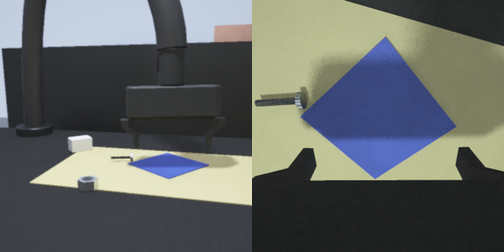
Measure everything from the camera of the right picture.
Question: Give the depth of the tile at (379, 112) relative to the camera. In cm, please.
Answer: roughly 17.5 cm

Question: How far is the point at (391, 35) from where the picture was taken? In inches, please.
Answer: roughly 5.8 in

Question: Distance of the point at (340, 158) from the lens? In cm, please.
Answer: roughly 20.4 cm

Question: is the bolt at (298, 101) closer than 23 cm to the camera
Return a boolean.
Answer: true

